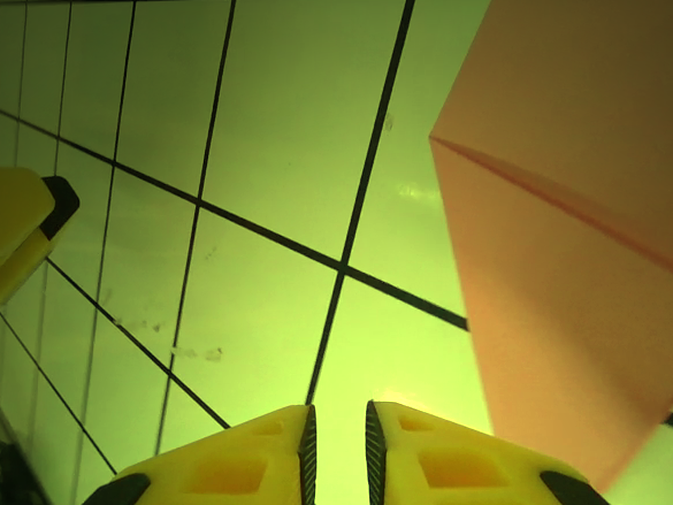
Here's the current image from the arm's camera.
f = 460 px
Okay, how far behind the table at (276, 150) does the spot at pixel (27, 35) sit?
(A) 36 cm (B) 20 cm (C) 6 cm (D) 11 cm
(B)
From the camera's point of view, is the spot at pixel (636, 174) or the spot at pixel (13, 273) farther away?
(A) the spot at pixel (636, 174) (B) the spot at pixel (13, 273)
(B)
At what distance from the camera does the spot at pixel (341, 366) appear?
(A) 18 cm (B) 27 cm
(A)
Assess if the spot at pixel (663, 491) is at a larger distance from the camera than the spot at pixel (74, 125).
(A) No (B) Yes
(A)
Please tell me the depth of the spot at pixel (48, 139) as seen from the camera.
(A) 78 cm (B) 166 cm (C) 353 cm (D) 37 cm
(D)
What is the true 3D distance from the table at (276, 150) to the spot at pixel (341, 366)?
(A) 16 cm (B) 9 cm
(B)
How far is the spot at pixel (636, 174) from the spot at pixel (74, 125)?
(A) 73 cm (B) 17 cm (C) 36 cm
(C)
